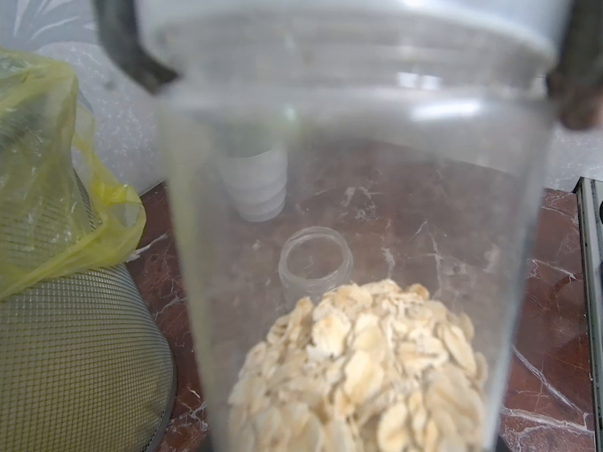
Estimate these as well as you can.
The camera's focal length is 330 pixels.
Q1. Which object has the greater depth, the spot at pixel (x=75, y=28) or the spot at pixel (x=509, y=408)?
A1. the spot at pixel (x=75, y=28)

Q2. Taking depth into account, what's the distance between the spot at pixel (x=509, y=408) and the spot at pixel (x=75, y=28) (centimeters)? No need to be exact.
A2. 72cm

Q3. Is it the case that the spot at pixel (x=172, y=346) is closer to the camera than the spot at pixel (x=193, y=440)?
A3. no

